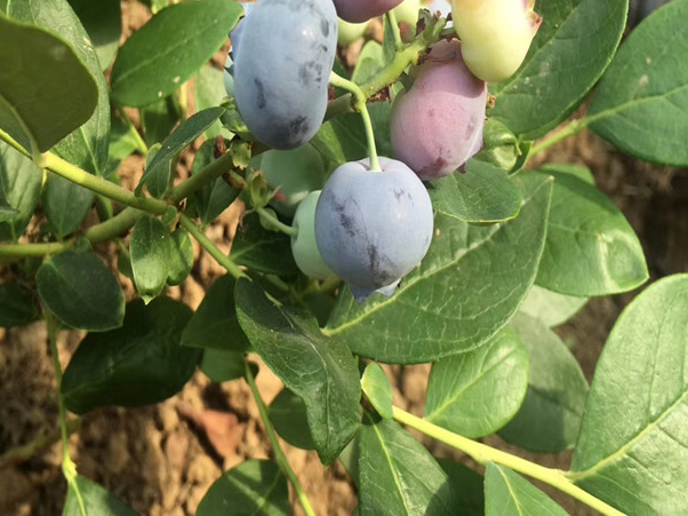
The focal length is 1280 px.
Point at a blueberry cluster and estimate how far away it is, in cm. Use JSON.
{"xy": [423, 116], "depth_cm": 13.0}
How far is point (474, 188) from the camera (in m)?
0.143
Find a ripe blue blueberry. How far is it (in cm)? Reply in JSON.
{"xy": [286, 61], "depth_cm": 11.8}
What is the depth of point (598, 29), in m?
0.159
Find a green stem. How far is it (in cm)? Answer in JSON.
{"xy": [364, 114], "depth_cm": 12.8}
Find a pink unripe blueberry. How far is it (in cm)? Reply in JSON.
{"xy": [439, 114], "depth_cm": 13.0}
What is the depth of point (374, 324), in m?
0.164
